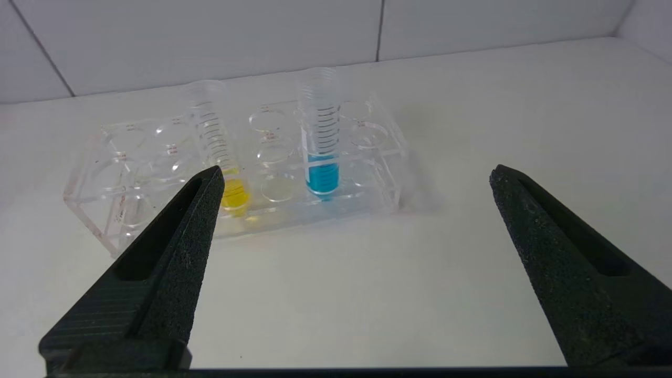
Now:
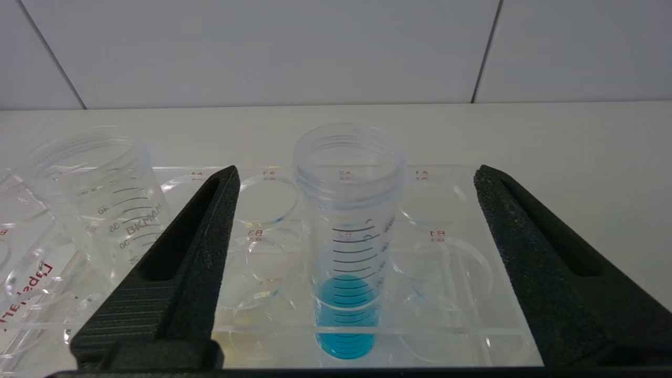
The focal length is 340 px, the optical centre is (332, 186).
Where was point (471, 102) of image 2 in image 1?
[376, 60]
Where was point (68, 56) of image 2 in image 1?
[60, 53]
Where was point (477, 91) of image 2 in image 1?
[379, 49]
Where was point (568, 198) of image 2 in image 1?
[437, 109]
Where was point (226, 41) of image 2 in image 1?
[194, 29]
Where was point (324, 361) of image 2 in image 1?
[313, 207]
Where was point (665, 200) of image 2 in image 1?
[488, 102]
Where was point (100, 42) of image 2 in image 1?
[89, 39]
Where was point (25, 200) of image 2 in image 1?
[69, 165]
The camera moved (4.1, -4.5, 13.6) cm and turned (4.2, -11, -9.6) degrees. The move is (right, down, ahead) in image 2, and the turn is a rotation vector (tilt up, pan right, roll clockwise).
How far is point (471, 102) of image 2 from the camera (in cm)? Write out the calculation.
Same point in image 1: (376, 60)
Lens distortion: small
Corrected for the turn = (376, 60) rotated by (-4.2, 11, 9.6) degrees = (462, 97)
Parallax in x = 462 − 471 = -9 px, too small to triangulate
Estimated depth ≈ 34.7 cm
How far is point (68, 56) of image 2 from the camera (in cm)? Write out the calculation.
Same point in image 1: (60, 53)
Lens distortion: small
Corrected for the turn = (60, 53) rotated by (-4.2, 11, 9.6) degrees = (178, 62)
Parallax in x = 178 − 68 = 110 px
Pixels from centre = 178 − 332 = -154 px
Depth = (focal length × move right − pixels from centre × move ahead) / parallax = (340 × 4.1 − (-154) × 13.6) / 110 = (1394 − (-2094.4)) / 110 = 3488.4 / 110 = 31.7 cm
